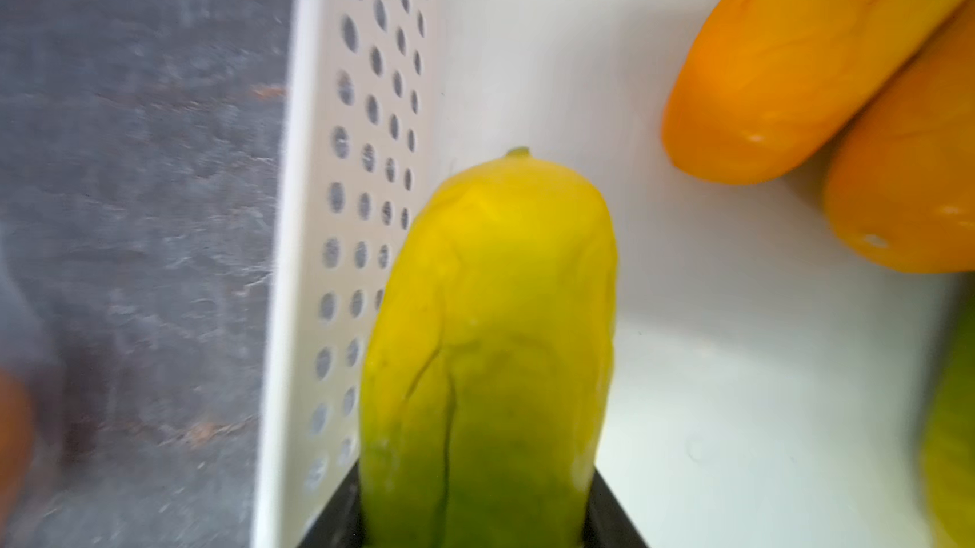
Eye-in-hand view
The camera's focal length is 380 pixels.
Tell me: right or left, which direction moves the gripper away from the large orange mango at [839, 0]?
left
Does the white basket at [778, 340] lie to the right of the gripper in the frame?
yes
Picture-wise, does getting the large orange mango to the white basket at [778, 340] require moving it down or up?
down
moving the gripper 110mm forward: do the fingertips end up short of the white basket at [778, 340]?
no
